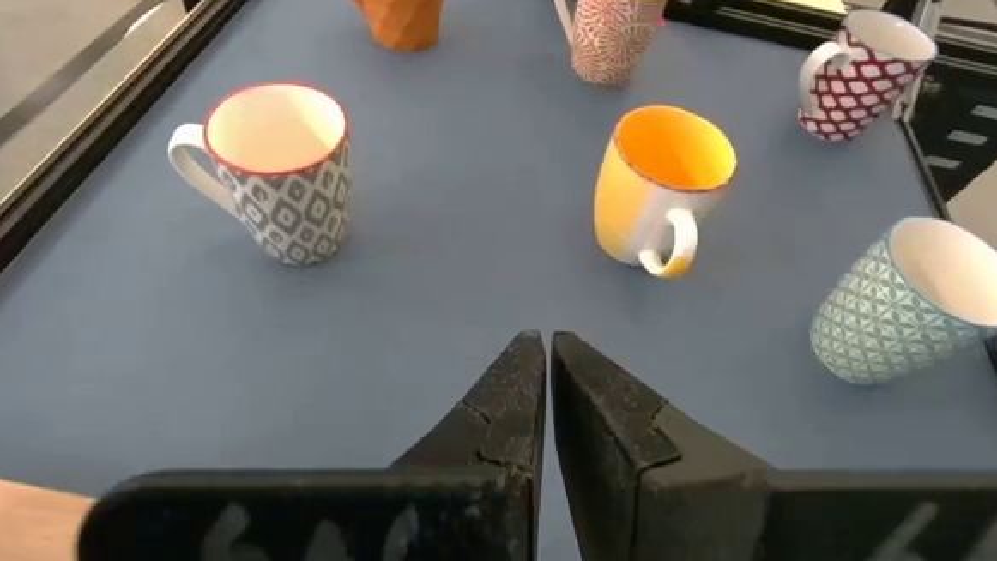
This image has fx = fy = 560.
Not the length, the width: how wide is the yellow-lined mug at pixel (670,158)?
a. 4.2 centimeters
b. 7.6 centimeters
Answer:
b. 7.6 centimeters
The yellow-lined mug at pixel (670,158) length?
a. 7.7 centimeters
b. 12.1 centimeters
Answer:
b. 12.1 centimeters
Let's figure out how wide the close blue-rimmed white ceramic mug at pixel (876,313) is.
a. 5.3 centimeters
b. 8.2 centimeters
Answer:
b. 8.2 centimeters
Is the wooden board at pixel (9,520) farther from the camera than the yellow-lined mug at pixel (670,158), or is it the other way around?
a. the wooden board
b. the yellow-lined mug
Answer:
b. the yellow-lined mug
